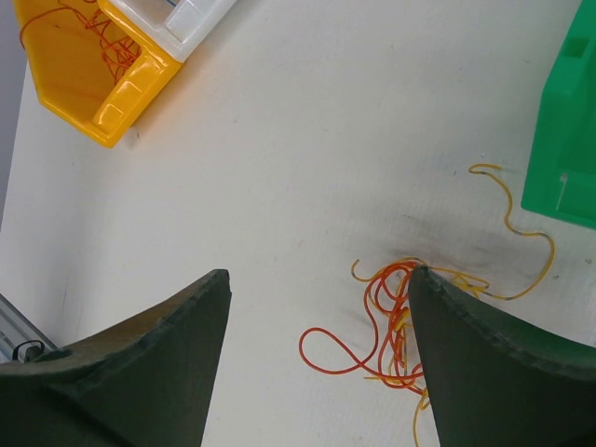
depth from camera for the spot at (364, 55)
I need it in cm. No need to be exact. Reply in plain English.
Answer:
The spot at (364, 55) is at a depth of 27 cm.
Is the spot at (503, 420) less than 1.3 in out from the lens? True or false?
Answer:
false
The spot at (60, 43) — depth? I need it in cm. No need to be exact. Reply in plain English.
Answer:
The distance between the lens and the spot at (60, 43) is 40 cm.
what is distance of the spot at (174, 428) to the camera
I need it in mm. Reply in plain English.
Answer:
The spot at (174, 428) appears at a camera distance of 94 mm.
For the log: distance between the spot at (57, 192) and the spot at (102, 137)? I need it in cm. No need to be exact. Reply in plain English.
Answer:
From the spot at (57, 192) to the spot at (102, 137) it is 18 cm.
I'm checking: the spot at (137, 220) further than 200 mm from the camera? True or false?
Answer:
true
